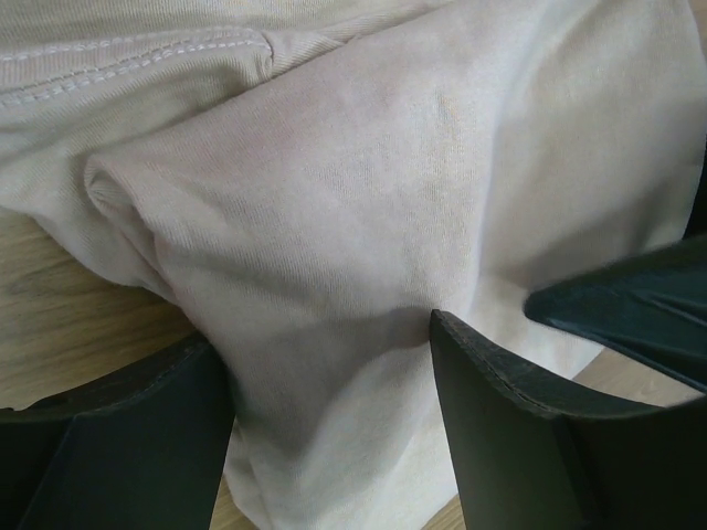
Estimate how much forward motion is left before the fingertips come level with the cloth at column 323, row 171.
0.7 inches.
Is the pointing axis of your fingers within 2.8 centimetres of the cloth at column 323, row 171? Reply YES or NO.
NO.
